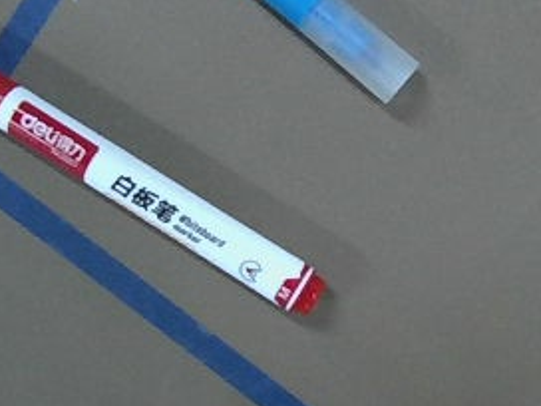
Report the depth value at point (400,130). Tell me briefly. Relative to the camera, point (400,130) sits at a depth of 28.2 cm.
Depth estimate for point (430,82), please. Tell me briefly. The z-distance from the camera to point (430,82) is 28.0 cm.
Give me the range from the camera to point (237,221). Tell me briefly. Relative to the camera, point (237,221) sits at a depth of 29.2 cm.
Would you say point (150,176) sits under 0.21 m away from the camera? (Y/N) N
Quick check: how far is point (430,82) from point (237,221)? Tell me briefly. The 3D distance between point (430,82) and point (237,221) comes to 7.4 cm.
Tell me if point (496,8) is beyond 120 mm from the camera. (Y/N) Y
